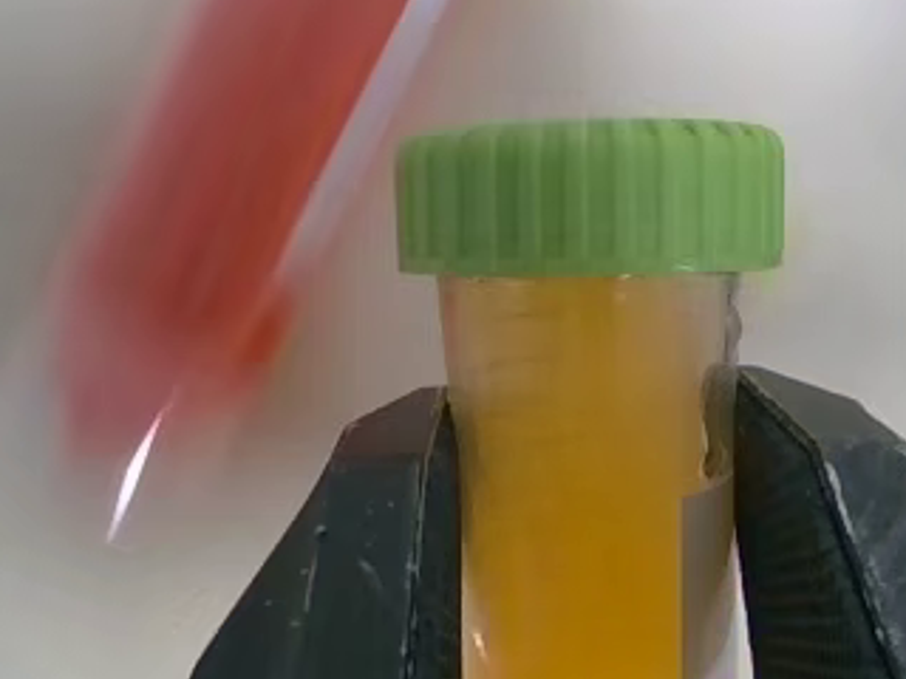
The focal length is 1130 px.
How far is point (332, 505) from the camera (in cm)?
7.7
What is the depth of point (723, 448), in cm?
9.2
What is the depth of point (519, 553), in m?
0.090
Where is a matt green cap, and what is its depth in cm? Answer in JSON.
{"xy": [587, 196], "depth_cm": 8.1}
